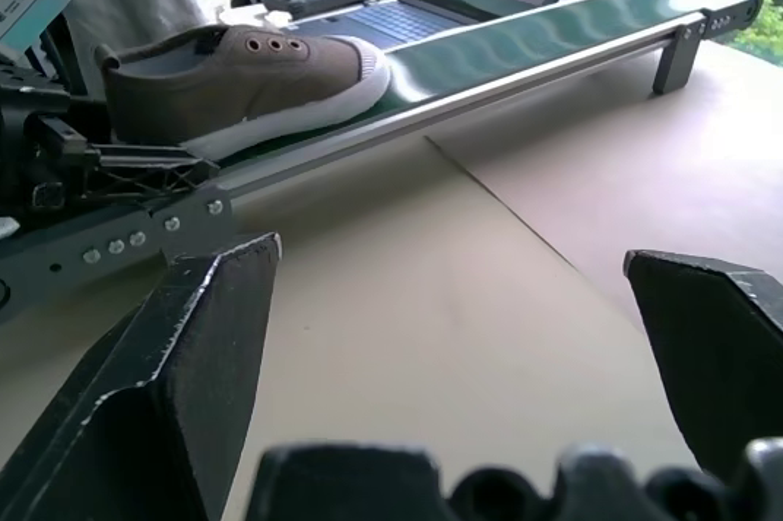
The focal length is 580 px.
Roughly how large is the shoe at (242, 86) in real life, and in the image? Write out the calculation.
Physical span: about 13.7 cm
Edge pixels: (110, 113), (384, 58)
Span in pixels = sqrt((384 - 110)^2 + (113 - 58)^2) = 279 px
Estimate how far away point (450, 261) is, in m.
0.307
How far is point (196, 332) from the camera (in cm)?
6.5
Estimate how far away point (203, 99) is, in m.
0.246
